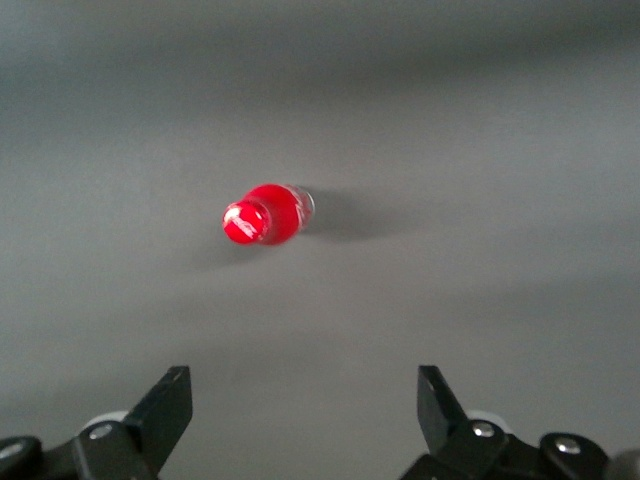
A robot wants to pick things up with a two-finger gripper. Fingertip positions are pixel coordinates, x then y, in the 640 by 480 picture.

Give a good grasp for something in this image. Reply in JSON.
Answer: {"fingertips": [[261, 265], [264, 174]]}

